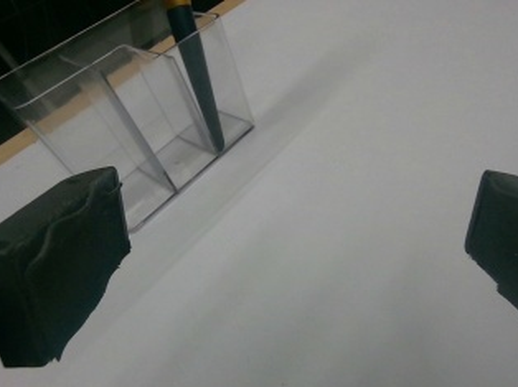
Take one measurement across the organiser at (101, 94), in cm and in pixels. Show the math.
Real size ≈ 12.4 cm
Edges: (59, 160), (220, 21)
Size in pixels = sqrt((220 - 59)^2 + (160 - 21)^2) = 213 px
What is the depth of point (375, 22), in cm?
35.5
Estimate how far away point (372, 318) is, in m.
0.159
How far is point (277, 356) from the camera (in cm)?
15.8
